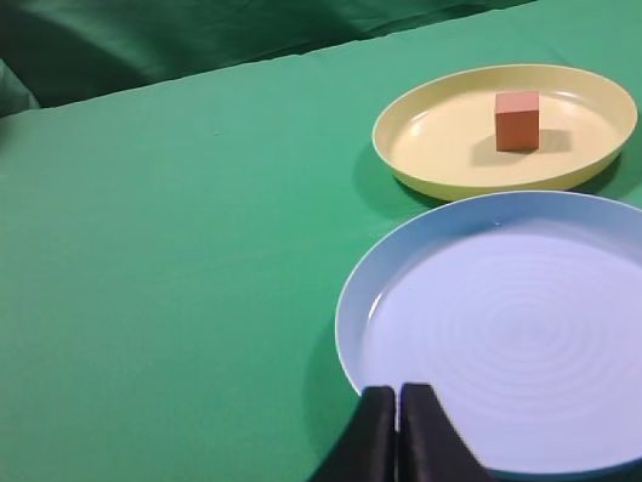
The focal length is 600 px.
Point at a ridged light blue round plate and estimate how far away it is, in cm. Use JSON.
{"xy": [543, 329], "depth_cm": 31.7}
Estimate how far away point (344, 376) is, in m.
0.316
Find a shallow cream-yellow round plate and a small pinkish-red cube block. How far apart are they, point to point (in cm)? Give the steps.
Shallow cream-yellow round plate: pixel (425, 122), depth ~ 51.5 cm
Small pinkish-red cube block: pixel (518, 119), depth ~ 45.0 cm
Offset in the image plane ~ 6.8 cm
Depth offset = 51.5 - 45.0 = 6.5 cm
Total distance = sqrt(offset in the image plane**2 + depth offset**2) = sqrt(6.8**2 + 6.5**2) = 9.4 cm
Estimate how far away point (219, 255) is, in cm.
41.8
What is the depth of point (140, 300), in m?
0.392
